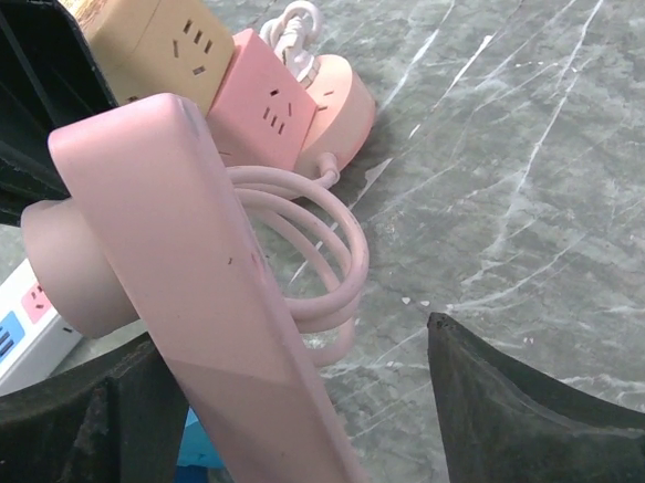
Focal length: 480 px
> Picture a shutter sliding down over the image from the top. Which gets covered first: the white power strip or the socket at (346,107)?
The socket.
> Would choosing the white power strip be an error if the request was for whichever of the white power strip and the socket is further right in the image?
Yes.
> To approach the socket from the side away from the white power strip, do I come in from the right or left, in the camera view?
Right.
> Which has less clearance from the photo's bottom edge, the white power strip or the socket?
The white power strip.
